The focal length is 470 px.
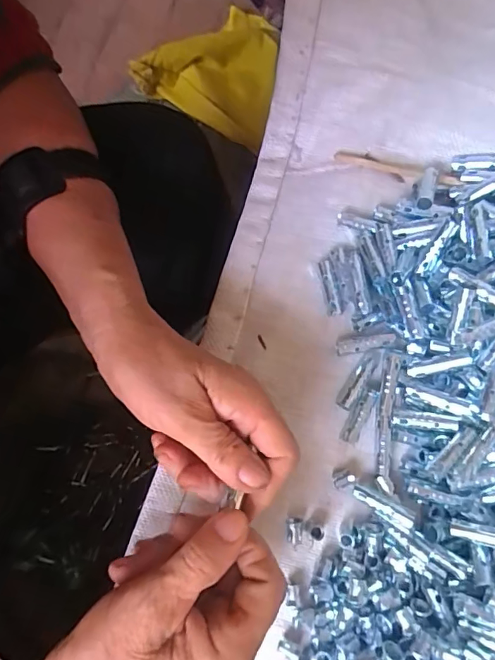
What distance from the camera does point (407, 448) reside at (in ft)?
1.010

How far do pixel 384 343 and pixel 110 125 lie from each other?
0.893 ft

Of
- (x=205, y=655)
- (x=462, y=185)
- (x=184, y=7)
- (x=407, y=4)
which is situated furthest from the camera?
(x=184, y=7)

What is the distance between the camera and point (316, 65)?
1.043ft

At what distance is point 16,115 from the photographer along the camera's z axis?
287mm

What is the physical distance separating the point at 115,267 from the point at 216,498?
0.444 feet

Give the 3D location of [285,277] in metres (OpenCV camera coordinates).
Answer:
(0.027, -0.037, 0.331)

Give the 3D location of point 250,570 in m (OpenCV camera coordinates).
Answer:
(0.002, 0.117, 0.230)

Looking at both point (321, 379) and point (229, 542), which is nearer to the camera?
point (229, 542)

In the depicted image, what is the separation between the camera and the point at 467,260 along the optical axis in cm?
29.3

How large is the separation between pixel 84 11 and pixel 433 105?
142.5 centimetres

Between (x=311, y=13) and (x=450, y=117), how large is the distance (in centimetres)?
11.5

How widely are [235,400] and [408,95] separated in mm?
237

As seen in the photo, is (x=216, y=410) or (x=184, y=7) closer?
(x=216, y=410)

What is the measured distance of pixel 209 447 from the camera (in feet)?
0.755

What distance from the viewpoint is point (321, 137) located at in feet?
1.158

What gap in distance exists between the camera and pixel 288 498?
11.88 inches

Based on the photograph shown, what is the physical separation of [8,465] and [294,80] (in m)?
0.550

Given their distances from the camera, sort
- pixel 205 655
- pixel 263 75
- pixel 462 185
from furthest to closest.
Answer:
1. pixel 263 75
2. pixel 462 185
3. pixel 205 655

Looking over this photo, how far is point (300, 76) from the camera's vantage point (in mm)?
324

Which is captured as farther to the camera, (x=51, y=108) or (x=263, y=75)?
(x=263, y=75)

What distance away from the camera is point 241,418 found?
239 millimetres

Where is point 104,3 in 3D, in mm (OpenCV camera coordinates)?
(-408, -926, 1347)
